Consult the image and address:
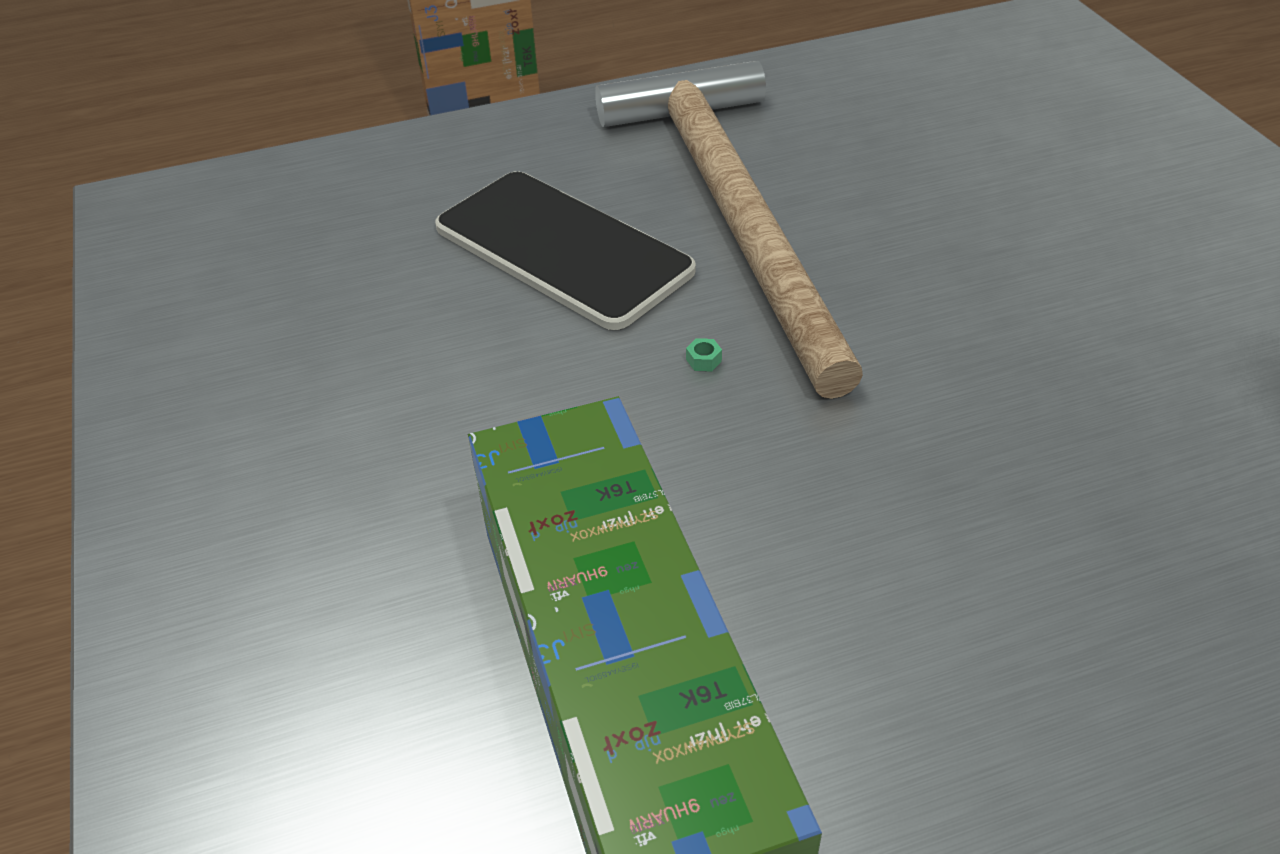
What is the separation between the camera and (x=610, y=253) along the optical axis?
2.152ft

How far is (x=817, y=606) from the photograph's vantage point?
49.3 cm

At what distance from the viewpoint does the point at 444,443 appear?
0.566 metres

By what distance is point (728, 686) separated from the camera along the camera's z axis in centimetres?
38.8

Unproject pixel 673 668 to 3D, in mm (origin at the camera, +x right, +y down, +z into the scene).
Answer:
(11, 82, 394)

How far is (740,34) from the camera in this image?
8.575 ft

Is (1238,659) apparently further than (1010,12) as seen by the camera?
No

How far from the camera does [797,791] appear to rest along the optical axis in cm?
36.1

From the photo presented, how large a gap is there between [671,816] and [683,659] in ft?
0.186

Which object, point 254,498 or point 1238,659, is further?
point 254,498

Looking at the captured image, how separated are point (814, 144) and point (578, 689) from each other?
46.5cm

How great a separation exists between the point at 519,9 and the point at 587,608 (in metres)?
1.844

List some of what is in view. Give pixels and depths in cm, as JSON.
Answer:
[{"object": "phone", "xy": [567, 249], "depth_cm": 66.0}, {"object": "hammer", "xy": [741, 204], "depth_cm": 65.8}]

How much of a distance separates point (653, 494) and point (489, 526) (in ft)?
0.267

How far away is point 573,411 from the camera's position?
1.583 feet

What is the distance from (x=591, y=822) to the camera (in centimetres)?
35.9

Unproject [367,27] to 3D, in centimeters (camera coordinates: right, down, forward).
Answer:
(-63.4, -92.9, 268.8)

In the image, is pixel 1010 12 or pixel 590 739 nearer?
pixel 590 739
